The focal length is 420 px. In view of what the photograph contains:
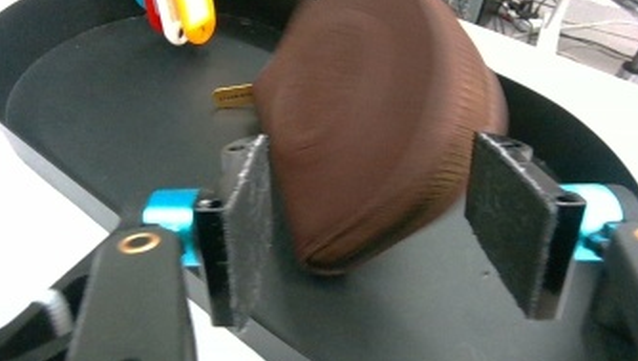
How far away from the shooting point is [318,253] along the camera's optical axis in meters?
0.139

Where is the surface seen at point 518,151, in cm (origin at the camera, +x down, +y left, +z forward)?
(-0.6, -4.4, 9.0)

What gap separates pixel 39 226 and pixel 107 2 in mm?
150

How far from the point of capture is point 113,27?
0.830 feet

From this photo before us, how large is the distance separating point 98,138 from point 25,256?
0.062 m

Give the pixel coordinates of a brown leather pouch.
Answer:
[382, 104]

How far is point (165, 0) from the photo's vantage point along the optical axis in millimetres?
204

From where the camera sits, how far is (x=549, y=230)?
72 millimetres

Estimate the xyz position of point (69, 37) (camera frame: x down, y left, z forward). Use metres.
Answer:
(-0.081, 0.140, 0.241)

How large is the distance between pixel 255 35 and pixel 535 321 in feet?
0.689

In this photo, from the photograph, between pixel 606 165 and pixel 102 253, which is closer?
pixel 102 253

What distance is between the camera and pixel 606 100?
232 mm

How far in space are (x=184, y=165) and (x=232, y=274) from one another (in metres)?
0.113

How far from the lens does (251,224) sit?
92 millimetres

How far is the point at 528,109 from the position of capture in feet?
0.599

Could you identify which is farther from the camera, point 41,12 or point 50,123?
point 41,12

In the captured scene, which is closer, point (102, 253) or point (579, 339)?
point (102, 253)

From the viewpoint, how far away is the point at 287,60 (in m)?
0.178
